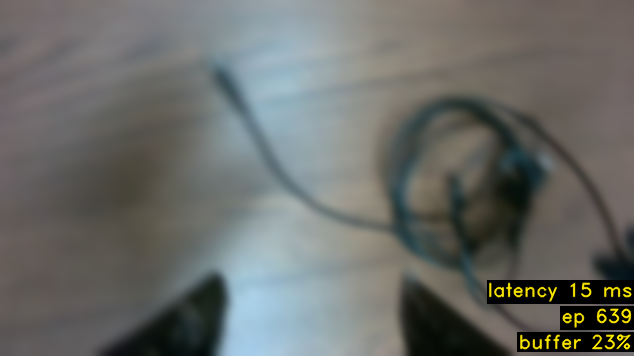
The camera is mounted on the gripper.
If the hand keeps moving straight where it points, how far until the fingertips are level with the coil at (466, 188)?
21.6 cm
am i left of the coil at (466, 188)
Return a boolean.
True
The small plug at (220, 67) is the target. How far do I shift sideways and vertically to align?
Left: 7.2 cm / up: 4.2 cm
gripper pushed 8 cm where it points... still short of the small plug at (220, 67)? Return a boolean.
True
